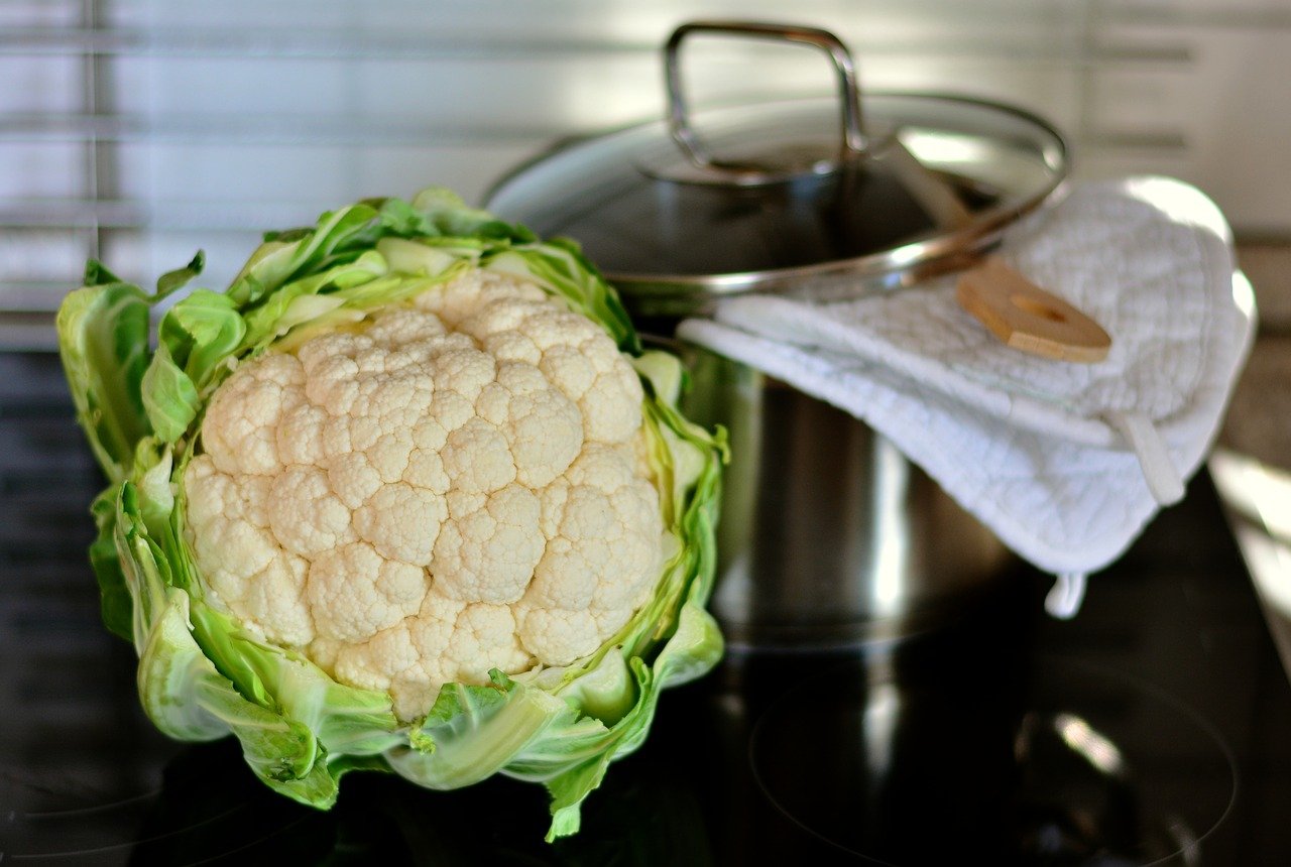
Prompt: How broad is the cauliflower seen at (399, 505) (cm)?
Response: 20.4 cm

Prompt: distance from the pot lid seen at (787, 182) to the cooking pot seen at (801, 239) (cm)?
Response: 4.1 cm

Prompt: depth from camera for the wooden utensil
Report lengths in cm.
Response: 71.8 cm

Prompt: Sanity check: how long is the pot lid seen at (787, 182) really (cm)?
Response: 22.7 cm

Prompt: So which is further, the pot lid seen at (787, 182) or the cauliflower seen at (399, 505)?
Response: the pot lid

